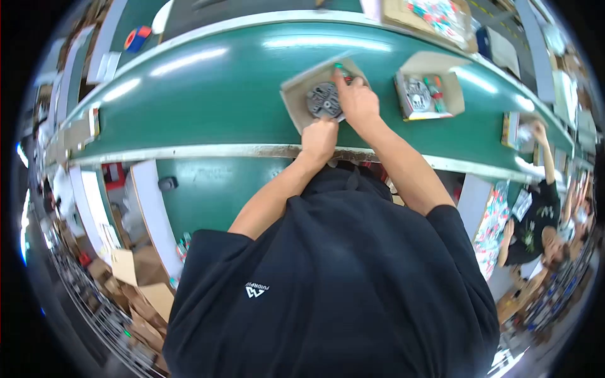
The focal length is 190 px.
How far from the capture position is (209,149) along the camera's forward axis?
22.46 inches

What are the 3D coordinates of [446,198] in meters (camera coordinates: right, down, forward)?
(0.221, 0.020, 0.266)

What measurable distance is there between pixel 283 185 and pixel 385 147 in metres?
0.207

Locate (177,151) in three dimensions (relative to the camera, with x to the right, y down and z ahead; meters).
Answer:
(-0.492, -0.127, 0.567)

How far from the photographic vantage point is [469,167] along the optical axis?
1.756 feet

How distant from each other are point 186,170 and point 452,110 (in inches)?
36.31

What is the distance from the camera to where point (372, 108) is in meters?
0.369

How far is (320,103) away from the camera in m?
0.486

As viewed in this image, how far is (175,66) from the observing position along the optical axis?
65.7 cm

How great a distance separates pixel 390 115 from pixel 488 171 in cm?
49.9

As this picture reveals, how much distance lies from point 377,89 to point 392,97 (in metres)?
0.054

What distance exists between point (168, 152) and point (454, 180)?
1.744 m

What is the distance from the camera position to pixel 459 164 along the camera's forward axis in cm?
53.1

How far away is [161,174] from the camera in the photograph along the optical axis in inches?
23.88

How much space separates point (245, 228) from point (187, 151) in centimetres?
46.1

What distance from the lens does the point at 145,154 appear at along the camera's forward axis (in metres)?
0.560

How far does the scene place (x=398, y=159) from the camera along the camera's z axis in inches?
12.28

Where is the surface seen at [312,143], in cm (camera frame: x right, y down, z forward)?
(-0.2, -9.5, 42.4)
